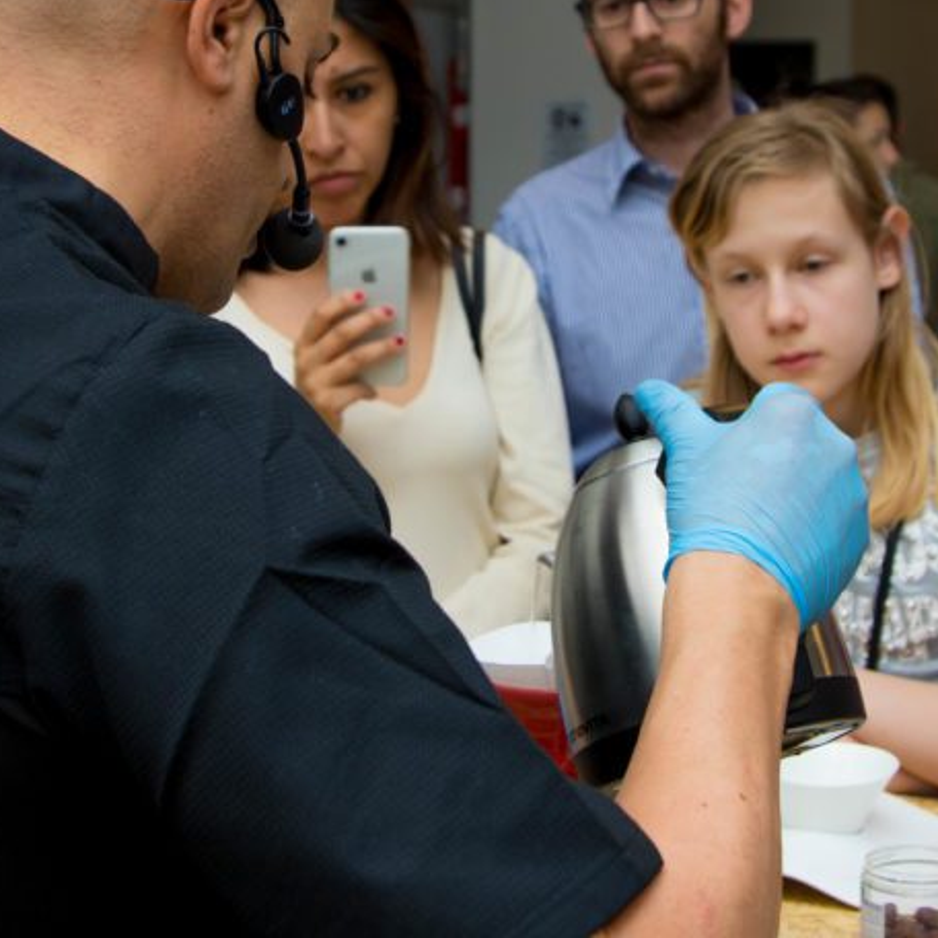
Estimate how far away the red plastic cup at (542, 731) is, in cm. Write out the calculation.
Endpoints: (498, 684), (575, 777)
Real span: about 10.0 cm
Apparent span = sqrt((575 - 498)^2 + (777 - 684)^2) = 121 px
Focal length: about 1920 px
Depth = focal length * real span / apparent span = 1920 * 10.0 / 121 = 158.7 cm
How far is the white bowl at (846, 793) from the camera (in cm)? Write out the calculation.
Endpoints: (780, 769), (898, 769)
Real span: about 10.2 cm
Apparent span = 898 - 780 = 118 px
Depth = focal length * real span / apparent span = 1920 * 10.2 / 118 = 166.0 cm
